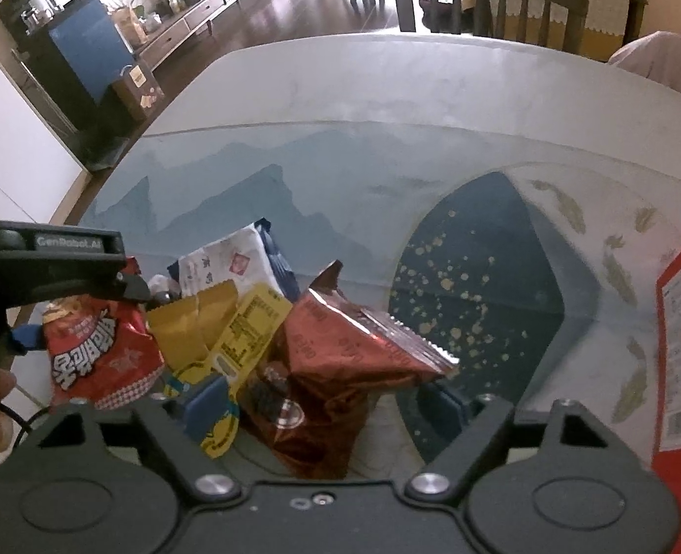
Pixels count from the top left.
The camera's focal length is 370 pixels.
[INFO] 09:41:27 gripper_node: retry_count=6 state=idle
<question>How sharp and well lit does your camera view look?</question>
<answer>Slightly soft and hazy, with dim indoor light</answer>
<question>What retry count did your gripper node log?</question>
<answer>The gripper node logged a retry count of 6.</answer>
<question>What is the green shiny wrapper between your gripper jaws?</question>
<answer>The shiny wrapper there is reddish-brown rather than green, and it looks like a snack packet.</answer>
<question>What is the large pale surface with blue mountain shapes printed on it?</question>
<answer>It's a tabletop, or a cover on one, with a landscape design.</answer>
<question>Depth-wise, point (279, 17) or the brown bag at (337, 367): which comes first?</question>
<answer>brown bag at (337, 367)</answer>
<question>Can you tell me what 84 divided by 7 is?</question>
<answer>84 divided by 7 is 12.</answer>
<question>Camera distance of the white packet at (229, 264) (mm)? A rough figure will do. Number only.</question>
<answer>210</answer>
